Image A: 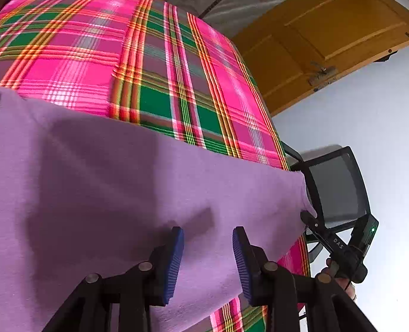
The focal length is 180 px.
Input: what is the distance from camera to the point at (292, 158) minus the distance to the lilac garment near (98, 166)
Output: 91 cm
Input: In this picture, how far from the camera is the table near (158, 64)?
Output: 21 cm
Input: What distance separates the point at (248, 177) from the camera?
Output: 21 cm
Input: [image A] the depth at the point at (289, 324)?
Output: 4 cm
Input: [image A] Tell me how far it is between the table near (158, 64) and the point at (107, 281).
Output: 24 cm
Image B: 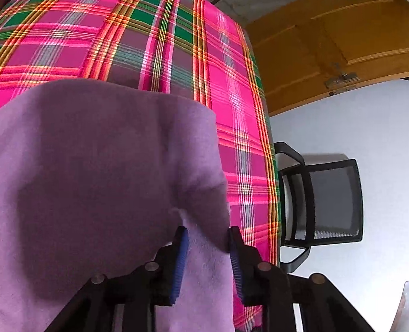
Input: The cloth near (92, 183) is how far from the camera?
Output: 12 cm
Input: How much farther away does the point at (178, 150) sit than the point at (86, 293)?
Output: 10 cm
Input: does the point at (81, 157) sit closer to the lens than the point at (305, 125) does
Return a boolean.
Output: true
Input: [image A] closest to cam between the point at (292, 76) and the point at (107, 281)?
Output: the point at (107, 281)
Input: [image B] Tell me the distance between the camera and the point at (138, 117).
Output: 14 cm
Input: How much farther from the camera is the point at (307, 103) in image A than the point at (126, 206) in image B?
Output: 87 cm
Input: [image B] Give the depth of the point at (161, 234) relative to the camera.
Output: 13 cm
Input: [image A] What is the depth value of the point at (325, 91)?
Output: 89 cm
